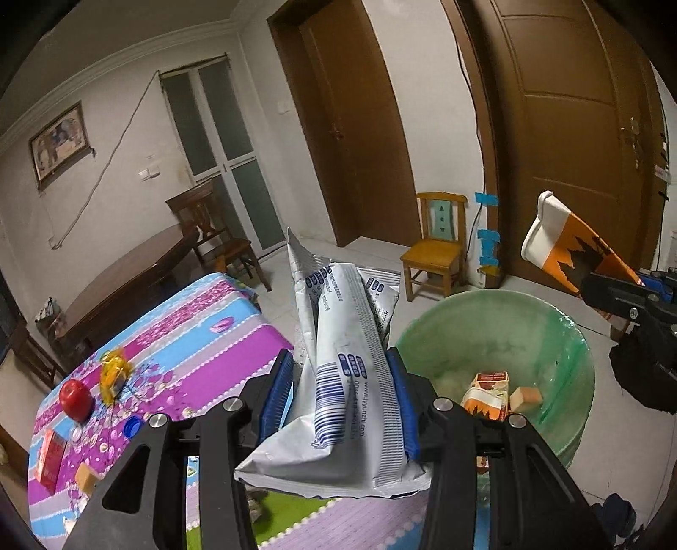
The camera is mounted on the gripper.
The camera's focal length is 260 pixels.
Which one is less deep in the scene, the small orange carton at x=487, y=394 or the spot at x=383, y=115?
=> the small orange carton at x=487, y=394
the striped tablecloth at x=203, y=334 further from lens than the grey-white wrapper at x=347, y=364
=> yep
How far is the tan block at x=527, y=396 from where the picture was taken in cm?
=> 25.4cm
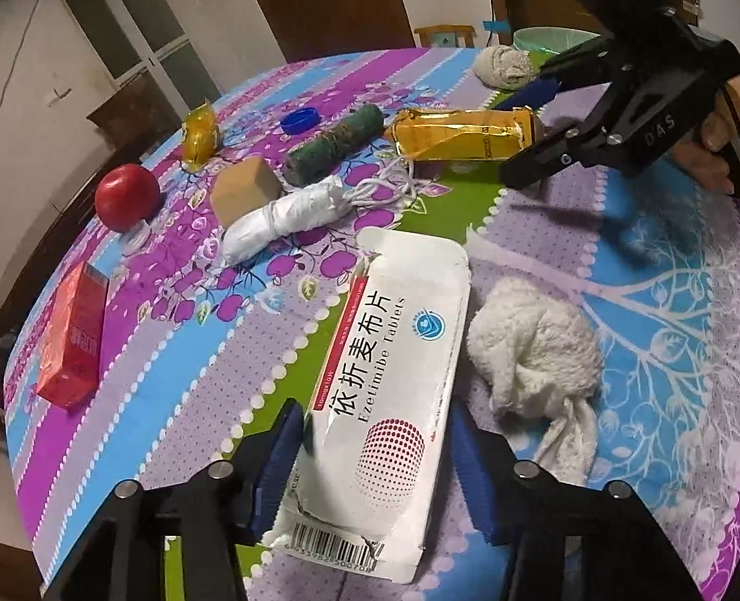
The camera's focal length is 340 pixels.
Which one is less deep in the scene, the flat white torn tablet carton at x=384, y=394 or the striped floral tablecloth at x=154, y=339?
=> the flat white torn tablet carton
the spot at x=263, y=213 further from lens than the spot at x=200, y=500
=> yep
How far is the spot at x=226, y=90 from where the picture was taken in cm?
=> 191.9cm
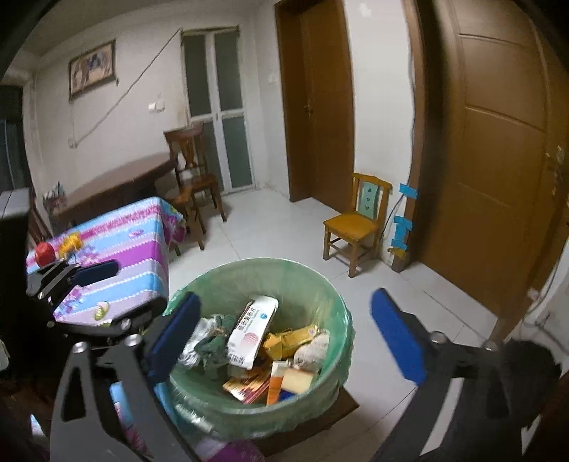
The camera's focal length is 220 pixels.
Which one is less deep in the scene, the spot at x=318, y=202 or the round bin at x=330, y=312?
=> the round bin at x=330, y=312
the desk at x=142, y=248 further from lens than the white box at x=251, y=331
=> yep
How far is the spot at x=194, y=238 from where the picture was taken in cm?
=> 170.2cm
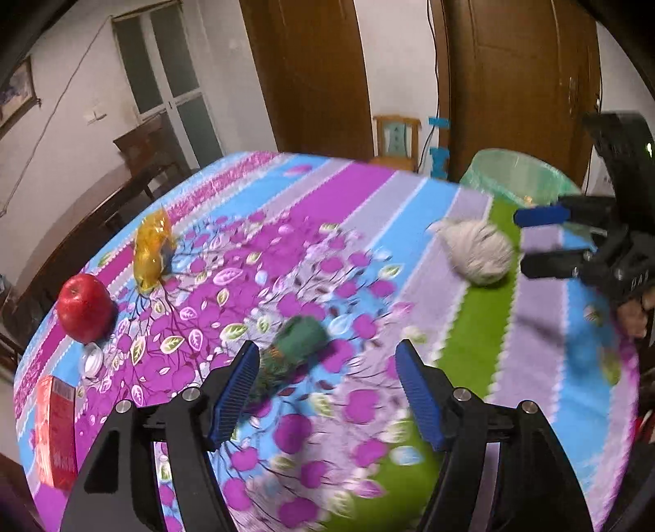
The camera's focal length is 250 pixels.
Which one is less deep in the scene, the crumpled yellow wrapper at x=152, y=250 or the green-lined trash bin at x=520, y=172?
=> the crumpled yellow wrapper
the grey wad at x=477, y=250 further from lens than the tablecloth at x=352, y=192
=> nope
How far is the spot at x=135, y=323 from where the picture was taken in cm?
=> 20.3cm
